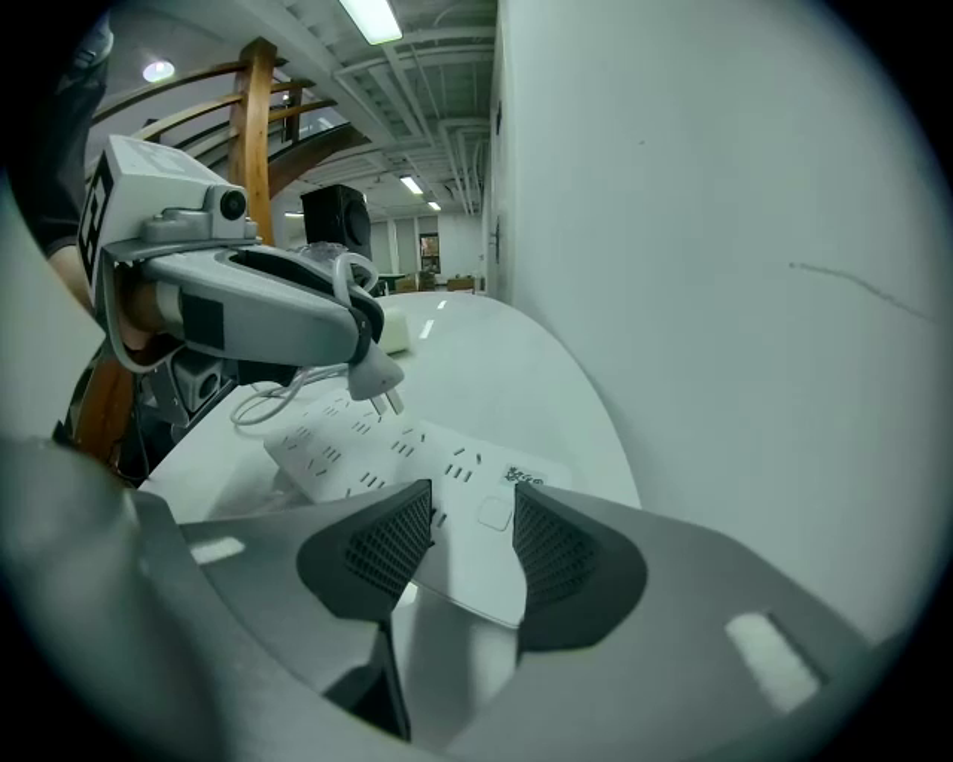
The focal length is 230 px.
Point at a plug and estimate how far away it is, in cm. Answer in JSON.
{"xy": [373, 372], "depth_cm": 9.8}
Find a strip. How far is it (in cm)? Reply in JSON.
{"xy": [373, 445], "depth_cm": 14.5}
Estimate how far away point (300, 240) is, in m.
3.429
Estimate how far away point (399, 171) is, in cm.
267.3
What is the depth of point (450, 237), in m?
4.002
